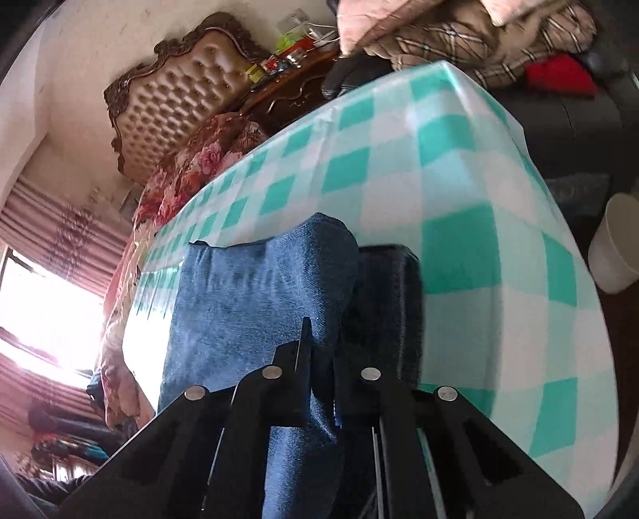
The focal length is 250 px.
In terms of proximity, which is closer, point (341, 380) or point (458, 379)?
point (341, 380)

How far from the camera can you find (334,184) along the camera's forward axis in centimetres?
25.3

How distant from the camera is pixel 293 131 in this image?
0.387 m

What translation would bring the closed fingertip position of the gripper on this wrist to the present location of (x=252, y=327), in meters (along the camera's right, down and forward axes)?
(-0.051, 0.009, 0.042)

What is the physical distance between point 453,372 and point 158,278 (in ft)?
2.437

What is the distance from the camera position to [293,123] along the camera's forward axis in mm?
405

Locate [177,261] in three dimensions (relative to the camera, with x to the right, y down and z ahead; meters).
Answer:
(-0.351, -0.010, 0.530)

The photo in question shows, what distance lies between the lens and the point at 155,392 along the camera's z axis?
0.382m

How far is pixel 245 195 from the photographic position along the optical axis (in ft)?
1.300

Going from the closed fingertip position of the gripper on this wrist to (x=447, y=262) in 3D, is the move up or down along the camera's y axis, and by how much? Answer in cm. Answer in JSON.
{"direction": "up", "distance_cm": 3.8}

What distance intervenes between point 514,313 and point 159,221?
128.4 centimetres

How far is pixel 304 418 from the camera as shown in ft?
0.205

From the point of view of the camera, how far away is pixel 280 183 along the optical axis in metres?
0.332

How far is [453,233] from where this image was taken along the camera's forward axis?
0.477 feet

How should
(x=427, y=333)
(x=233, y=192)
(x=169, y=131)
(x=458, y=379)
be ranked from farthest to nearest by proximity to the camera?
1. (x=169, y=131)
2. (x=233, y=192)
3. (x=427, y=333)
4. (x=458, y=379)

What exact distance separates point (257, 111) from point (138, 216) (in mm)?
1115

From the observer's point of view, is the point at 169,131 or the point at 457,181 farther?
the point at 169,131

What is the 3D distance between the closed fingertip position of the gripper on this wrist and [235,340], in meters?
0.087

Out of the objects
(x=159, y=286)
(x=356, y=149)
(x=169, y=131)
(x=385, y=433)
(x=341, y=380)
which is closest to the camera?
(x=385, y=433)

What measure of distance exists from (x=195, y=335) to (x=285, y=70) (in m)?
1.145

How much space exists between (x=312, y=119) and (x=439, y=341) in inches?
15.13

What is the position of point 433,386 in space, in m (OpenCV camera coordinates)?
(0.065, 0.070, 0.120)

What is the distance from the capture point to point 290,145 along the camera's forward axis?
36.9 cm

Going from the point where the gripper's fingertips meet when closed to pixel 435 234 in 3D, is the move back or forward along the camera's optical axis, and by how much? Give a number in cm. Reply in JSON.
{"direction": "forward", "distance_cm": 2.7}

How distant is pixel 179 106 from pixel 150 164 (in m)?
0.853

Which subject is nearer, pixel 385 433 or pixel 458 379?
pixel 385 433

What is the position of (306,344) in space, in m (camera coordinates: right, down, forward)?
(-0.006, 0.031, 0.094)
